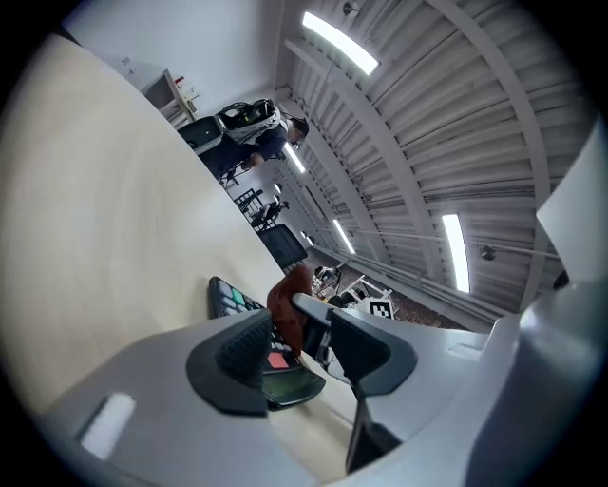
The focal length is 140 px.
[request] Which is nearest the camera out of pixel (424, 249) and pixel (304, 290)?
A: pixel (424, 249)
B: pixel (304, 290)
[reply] B
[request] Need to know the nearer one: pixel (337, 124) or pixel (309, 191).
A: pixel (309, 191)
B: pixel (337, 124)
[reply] B
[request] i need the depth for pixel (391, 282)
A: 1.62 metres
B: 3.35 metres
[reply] B
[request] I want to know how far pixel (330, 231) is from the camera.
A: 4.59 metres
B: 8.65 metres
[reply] A
